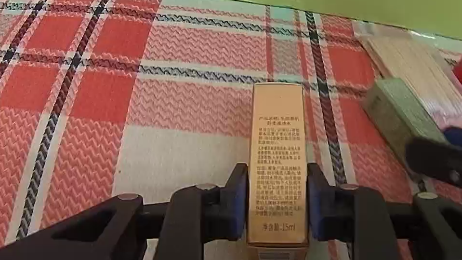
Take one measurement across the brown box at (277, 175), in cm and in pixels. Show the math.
True span ~ 2.1 cm
Opposite edges: (249, 175), (306, 175)
Span in the image = 306 - 249 = 57 px
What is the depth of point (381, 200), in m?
0.09
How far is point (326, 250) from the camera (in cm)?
15.1
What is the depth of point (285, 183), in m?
0.13
